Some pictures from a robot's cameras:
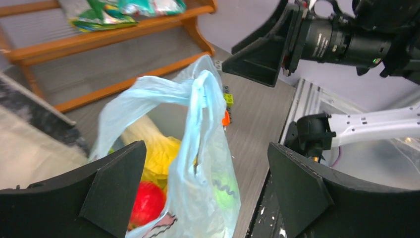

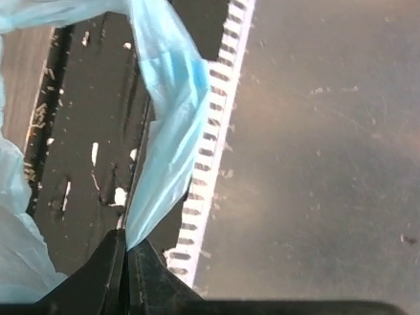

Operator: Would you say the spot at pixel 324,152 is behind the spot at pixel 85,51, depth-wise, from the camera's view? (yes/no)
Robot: yes
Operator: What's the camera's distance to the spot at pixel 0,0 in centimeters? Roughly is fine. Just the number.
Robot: 22
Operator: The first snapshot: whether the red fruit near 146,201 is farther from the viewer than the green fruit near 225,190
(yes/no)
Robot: no
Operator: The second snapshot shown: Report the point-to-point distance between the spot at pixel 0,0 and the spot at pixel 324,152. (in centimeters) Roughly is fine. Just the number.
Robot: 28
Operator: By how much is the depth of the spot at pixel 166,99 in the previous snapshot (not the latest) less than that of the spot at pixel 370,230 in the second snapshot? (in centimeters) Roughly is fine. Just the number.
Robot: 19
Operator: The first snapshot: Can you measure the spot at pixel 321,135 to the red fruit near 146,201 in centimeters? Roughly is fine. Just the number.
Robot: 37
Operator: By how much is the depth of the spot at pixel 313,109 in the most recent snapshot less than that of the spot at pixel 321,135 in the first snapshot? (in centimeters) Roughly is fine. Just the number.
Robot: 9
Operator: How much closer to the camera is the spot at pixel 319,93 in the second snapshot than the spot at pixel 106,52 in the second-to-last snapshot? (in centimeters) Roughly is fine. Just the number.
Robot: 25
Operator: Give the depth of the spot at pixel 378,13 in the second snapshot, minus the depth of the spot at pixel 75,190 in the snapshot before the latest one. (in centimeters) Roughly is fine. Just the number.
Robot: 34
